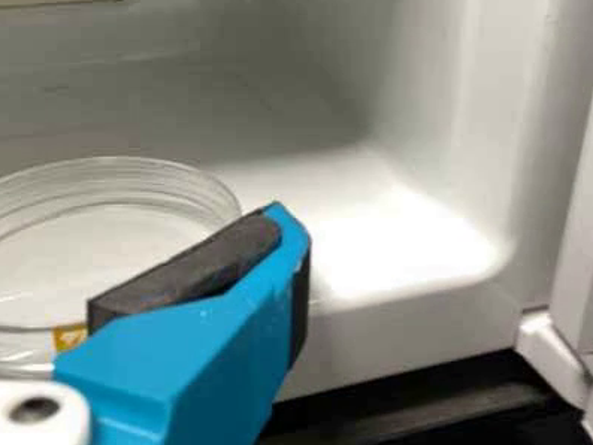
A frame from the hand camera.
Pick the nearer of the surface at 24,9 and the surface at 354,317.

Going with the surface at 354,317.

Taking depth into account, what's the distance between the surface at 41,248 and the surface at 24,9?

Around 21.8 cm.

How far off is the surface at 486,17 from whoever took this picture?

The camera is 20.3 cm from the surface at 486,17.

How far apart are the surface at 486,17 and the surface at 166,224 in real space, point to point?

Approximately 12.9 cm.

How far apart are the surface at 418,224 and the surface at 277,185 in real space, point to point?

roughly 6.1 cm

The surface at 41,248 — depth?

Roughly 23.2 cm.

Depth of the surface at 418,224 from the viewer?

Roughly 24.6 cm from the viewpoint.

